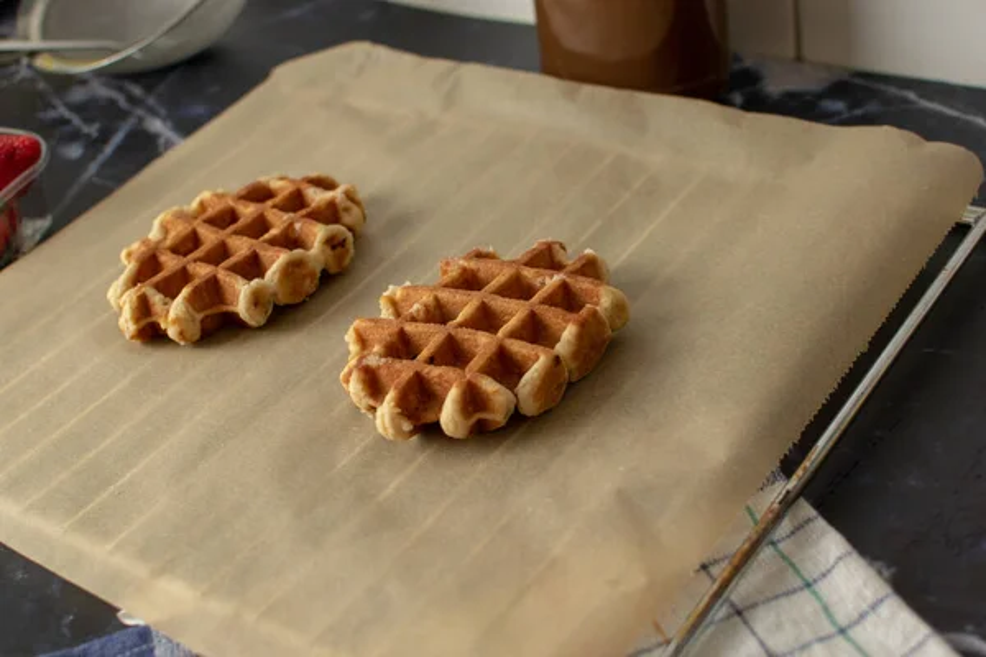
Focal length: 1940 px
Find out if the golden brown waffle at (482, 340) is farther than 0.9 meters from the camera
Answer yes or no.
no
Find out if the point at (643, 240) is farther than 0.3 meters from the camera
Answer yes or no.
yes
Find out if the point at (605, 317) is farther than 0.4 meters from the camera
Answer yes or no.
yes
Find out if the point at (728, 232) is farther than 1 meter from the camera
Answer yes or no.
no
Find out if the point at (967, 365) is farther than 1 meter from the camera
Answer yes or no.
no
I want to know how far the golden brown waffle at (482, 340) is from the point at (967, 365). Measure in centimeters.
I get 17 centimeters.
